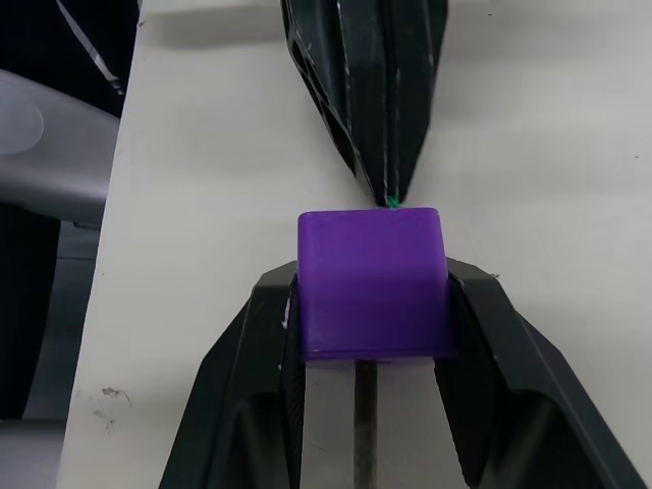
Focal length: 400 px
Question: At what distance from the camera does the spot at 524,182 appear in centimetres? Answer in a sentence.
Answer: The picture puts the spot at 524,182 at a depth of 11.2 cm.

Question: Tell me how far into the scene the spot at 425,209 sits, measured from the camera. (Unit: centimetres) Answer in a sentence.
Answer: From where the picture was taken, the spot at 425,209 is about 8.3 cm away.

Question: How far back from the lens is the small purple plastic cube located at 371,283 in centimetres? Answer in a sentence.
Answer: The distance between the lens and the small purple plastic cube located at 371,283 is 7.6 cm.

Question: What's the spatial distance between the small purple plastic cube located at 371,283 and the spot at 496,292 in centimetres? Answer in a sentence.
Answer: The distance separating the small purple plastic cube located at 371,283 and the spot at 496,292 is roughly 2.4 cm.

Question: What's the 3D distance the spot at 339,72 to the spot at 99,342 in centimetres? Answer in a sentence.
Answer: The spot at 99,342 lies at a distance from the spot at 339,72 of about 9.1 cm.

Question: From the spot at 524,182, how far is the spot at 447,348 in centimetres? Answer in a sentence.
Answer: The distance from the spot at 524,182 to the spot at 447,348 is 6.4 cm.

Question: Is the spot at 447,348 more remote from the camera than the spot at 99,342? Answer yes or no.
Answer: No.

